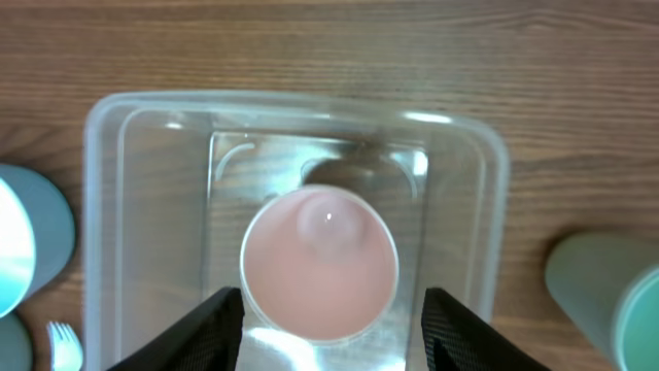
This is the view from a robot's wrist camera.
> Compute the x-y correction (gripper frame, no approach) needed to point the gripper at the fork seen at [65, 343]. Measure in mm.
Left 221 mm, down 167 mm
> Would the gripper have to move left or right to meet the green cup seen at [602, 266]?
Right
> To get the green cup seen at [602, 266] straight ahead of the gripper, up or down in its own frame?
Down
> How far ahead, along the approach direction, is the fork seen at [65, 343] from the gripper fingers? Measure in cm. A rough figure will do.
About 12 cm
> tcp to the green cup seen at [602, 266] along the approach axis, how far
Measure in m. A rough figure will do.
About 0.07 m
